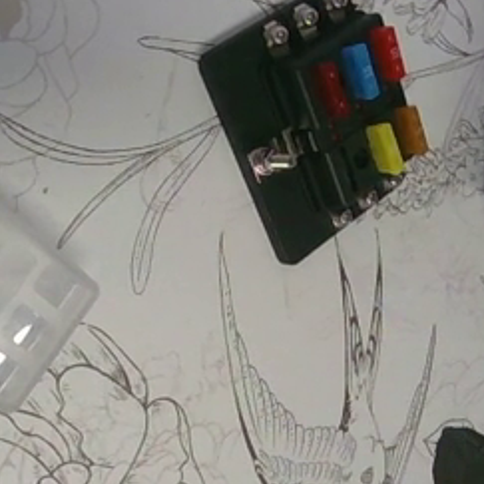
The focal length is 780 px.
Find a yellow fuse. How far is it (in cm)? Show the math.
Pixel: (381, 136)
Endpoints: (376, 126), (393, 175)
Size in pixels = √((393 - 376)² + (175 - 126)²) = 52 px
Physical size ≈ 1.9 cm
Distance = focal length × physical size / size in pixels = 780 × 1.9 / 52 = 28.5 cm
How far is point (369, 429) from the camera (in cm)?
35.5
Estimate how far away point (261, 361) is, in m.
0.311
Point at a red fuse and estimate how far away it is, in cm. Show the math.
Pixel: (385, 50)
Endpoints: (378, 26), (394, 80)
Size in pixels = √((394 - 378)² + (80 - 26)²) = 56 px
Physical size ≈ 1.9 cm
Distance = focal length × physical size / size in pixels = 780 × 1.9 / 56 = 26.5 cm
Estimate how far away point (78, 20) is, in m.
0.240
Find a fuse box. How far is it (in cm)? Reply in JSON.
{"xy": [323, 130], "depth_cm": 27.8}
